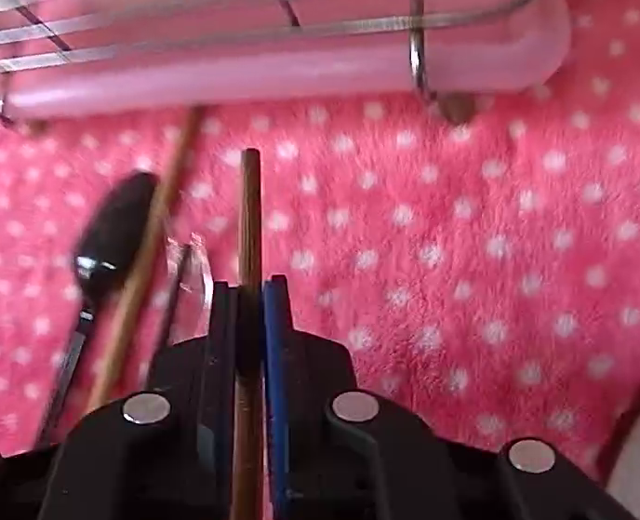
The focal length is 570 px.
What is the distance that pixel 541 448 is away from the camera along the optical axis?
7.9cm

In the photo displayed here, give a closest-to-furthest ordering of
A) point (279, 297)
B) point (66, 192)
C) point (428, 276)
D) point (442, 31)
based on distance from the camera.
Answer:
1. point (279, 297)
2. point (442, 31)
3. point (428, 276)
4. point (66, 192)

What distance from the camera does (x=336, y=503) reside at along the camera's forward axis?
75 mm

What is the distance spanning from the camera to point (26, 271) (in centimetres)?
22.1

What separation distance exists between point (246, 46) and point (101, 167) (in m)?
0.090

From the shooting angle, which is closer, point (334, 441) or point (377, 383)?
point (334, 441)

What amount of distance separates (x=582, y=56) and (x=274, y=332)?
6.20 inches

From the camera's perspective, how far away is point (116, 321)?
0.199 m

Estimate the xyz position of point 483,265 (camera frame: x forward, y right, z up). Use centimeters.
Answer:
(17.7, 5.2, -0.3)

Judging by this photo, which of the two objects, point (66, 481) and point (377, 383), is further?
point (377, 383)

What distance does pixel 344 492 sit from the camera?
75 millimetres

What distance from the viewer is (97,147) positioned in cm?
23.1

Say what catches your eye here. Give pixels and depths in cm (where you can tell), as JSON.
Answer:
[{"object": "towel", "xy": [477, 243], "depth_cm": 18.0}, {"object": "brown chopstick", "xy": [249, 206]}, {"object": "wooden chopstick", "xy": [152, 252], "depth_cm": 20.4}]

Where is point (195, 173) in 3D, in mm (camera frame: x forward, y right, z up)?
(214, -47, 33)

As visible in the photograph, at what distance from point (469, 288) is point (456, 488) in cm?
10.3

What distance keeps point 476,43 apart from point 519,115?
0.130ft

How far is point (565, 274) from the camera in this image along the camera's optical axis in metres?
0.169

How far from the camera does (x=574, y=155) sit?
0.586 ft
